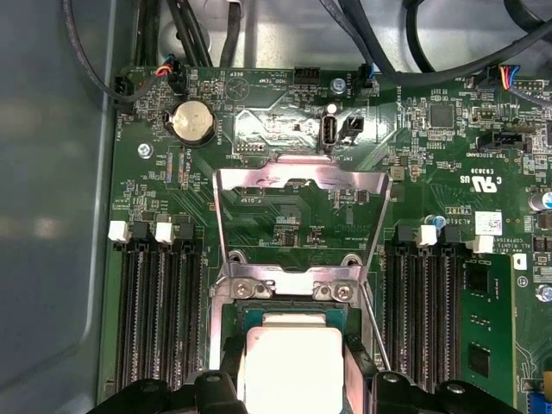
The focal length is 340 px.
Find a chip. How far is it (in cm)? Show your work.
Pixel: (442, 114)
Opposite edges: (429, 115), (452, 116)
Size in pixels = sqrt((452 - 429)**2 + (116 - 115)**2) = 23 px
Real size ~ 1.2 cm
Depth = focal length * real size / size in pixels = 340 * 1.2 / 23 = 17.7 cm
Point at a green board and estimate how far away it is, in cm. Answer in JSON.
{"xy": [299, 226], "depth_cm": 16.5}
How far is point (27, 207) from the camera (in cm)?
11.5
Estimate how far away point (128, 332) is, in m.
0.159
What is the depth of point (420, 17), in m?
0.188
